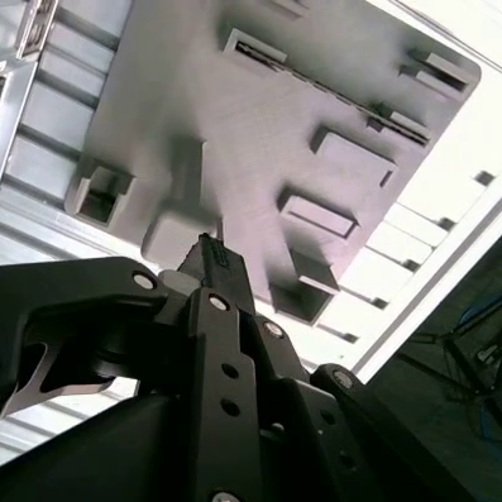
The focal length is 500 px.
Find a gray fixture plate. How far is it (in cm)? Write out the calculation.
Location: (176, 91)
Edge pixels: (113, 63), (402, 188)
Size in the image = √((402 − 113)² + (188 − 63)²) = 315 px
Real size ≈ 21.5 cm
Distance from the camera = focal length × real size ÷ size in the image = 500 × 21.5 ÷ 315 = 34.1 cm
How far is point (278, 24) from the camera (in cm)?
30.3
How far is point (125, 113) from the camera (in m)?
0.34
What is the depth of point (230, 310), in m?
0.12
